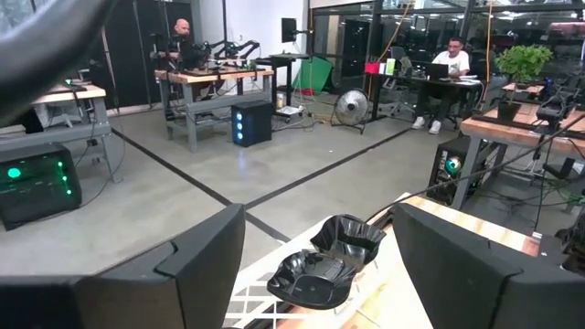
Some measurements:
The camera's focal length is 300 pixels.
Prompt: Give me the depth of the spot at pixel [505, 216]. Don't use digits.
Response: two hundred five centimetres

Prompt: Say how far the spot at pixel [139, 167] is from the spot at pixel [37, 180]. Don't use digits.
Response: ninety-one centimetres

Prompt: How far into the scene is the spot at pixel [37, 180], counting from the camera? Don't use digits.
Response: two hundred thirty-three centimetres

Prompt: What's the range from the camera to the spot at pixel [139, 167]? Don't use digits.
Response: three hundred fourteen centimetres

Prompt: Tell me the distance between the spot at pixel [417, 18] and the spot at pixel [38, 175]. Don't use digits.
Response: five hundred four centimetres

